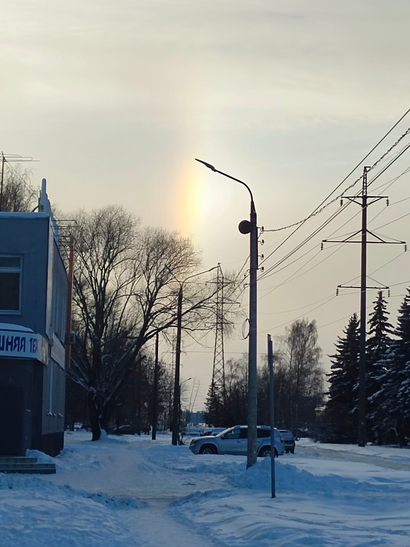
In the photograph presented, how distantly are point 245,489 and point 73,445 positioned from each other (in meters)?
25.1

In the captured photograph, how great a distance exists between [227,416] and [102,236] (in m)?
16.8

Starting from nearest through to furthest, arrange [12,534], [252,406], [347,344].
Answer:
[12,534] < [252,406] < [347,344]

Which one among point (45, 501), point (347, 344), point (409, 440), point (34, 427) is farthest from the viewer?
point (347, 344)

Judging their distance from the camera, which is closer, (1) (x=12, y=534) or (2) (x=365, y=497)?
(1) (x=12, y=534)

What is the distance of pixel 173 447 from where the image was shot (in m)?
40.6

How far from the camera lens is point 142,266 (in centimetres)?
5287

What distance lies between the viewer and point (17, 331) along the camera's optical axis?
79.9 feet

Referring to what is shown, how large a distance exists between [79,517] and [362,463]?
64.8 ft

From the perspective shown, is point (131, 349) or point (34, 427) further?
point (131, 349)

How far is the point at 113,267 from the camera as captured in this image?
53.1m

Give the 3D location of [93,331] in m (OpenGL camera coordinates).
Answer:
(-7.71, -3.99, -54.07)

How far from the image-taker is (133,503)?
15718 millimetres

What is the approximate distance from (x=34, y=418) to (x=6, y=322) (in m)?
3.43

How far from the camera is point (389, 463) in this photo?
3264 cm

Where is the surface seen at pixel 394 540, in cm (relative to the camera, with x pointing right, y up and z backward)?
(261, -368, -1069)

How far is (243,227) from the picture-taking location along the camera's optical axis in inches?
899

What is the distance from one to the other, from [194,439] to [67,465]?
1121cm

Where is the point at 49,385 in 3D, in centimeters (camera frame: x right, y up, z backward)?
(-613, -439, -3073)

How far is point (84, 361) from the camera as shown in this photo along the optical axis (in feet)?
172

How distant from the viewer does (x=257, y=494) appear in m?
17.1

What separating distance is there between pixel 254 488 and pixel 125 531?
702 cm

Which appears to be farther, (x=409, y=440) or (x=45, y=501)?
(x=409, y=440)
